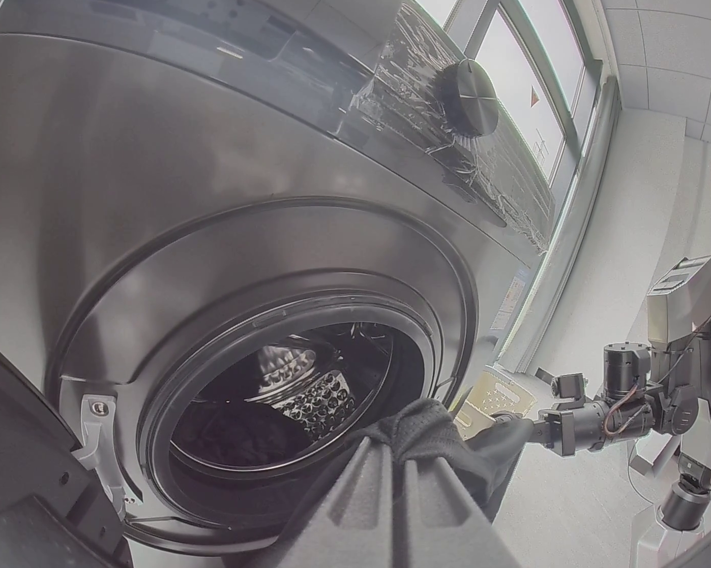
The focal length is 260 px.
Report the depth difference of pixel (414, 244) with respect to pixel (260, 192). Answer in a sentence. Answer: The depth gap between pixel (260, 192) and the farther pixel (414, 244) is 86 mm.
Could you check which is nearer to the camera, pixel (419, 368) or pixel (423, 331)? Answer in a sentence. Answer: Out of pixel (419, 368) and pixel (423, 331), closest to the camera is pixel (423, 331).
80 mm — is pixel (256, 336) closer than that to the camera? (yes/no) Answer: No.
What's the distance to pixel (278, 333) from the camera position? Answer in a sentence. Answer: From the look of it, pixel (278, 333) is 167 mm from the camera.
Determine the distance from pixel (260, 192) to pixel (419, 368). Answer in a sentence. Answer: distance from pixel (260, 192) to pixel (419, 368) is roughly 262 mm
Estimate the true distance between pixel (278, 333) and pixel (256, 336). Answer in a sentence. Answer: The segment joining pixel (278, 333) and pixel (256, 336) has a length of 14 mm.
